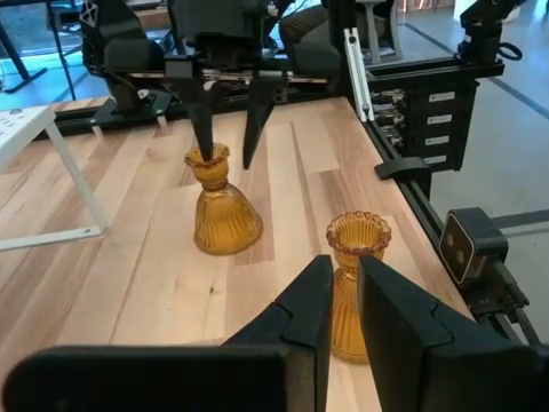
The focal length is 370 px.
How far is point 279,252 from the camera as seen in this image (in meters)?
0.38

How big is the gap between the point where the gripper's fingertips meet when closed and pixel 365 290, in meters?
0.02

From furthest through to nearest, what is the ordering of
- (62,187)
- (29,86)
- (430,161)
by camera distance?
(29,86)
(430,161)
(62,187)

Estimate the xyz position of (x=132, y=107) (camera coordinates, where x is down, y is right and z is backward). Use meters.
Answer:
(-0.180, -0.256, -0.702)

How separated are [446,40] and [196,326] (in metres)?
4.26

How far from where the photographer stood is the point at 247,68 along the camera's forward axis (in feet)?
1.05

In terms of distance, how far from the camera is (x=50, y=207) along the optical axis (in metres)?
0.52

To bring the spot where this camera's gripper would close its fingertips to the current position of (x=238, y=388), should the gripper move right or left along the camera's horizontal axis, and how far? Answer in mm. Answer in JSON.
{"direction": "left", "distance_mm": 25}

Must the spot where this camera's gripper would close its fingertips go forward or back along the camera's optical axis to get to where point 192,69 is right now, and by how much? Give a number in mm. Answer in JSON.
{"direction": "forward", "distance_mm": 189}

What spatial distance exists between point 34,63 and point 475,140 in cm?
501.3

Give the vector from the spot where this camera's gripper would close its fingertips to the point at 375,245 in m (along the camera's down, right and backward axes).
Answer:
(0.005, 0.044, -0.124)

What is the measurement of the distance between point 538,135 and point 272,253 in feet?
8.57

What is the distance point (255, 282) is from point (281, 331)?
0.964 ft

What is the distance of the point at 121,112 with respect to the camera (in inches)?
27.98

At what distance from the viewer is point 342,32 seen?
631 millimetres

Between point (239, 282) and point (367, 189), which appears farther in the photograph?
point (367, 189)

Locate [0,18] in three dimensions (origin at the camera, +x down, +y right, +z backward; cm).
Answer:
(-211.1, -306.9, -451.3)

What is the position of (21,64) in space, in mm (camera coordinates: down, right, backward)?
(-1656, -2949, -4649)

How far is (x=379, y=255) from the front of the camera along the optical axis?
234mm

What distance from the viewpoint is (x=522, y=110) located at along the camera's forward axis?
2577 mm

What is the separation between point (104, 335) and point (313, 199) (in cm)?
25.4

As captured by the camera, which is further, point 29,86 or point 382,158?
point 29,86

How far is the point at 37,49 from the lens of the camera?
475.0 centimetres

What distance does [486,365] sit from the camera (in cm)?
4.0

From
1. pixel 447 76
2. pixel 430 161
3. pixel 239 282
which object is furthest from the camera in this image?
pixel 430 161

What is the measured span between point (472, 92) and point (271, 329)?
30.65 inches

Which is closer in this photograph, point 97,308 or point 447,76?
point 97,308
